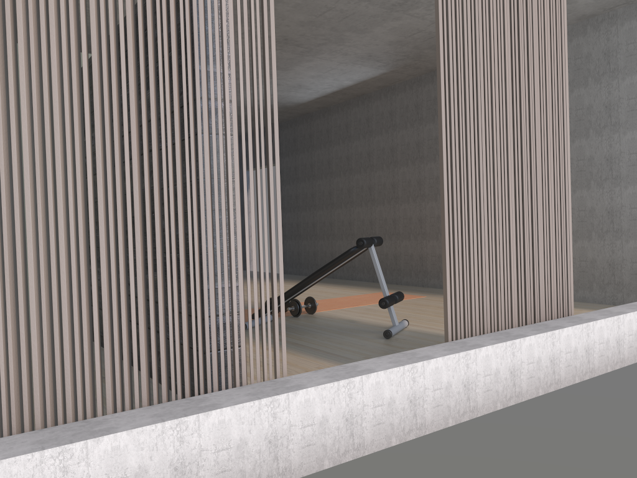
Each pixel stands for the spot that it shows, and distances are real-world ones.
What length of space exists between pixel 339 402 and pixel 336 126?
707 cm

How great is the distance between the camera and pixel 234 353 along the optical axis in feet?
6.77

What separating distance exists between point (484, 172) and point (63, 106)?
2.01 meters

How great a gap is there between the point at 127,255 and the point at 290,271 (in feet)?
21.6

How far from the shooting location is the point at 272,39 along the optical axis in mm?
2141

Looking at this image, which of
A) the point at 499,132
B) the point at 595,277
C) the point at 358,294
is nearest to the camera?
the point at 499,132

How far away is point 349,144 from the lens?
846cm

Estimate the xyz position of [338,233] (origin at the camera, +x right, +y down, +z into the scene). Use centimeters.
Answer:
(31, -9, 878)

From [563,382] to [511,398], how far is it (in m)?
0.44

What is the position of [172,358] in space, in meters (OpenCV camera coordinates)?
(-0.51, 0.41, 1.90)

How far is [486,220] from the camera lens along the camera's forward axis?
9.42 feet

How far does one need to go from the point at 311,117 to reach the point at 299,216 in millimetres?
1711

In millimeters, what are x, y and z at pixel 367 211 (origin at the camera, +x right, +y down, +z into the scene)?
(723, -401, 8169)

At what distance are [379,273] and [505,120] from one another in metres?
1.69

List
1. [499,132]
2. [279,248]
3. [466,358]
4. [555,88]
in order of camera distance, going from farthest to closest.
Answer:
[555,88] → [499,132] → [466,358] → [279,248]

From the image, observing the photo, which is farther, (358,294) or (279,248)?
(358,294)

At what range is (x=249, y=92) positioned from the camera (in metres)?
2.08

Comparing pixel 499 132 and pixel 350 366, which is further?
pixel 499 132

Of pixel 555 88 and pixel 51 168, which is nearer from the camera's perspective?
pixel 51 168

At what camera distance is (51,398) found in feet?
5.58

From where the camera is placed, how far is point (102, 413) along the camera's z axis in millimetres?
1805

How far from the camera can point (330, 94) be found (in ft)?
26.3

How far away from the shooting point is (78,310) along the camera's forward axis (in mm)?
1744
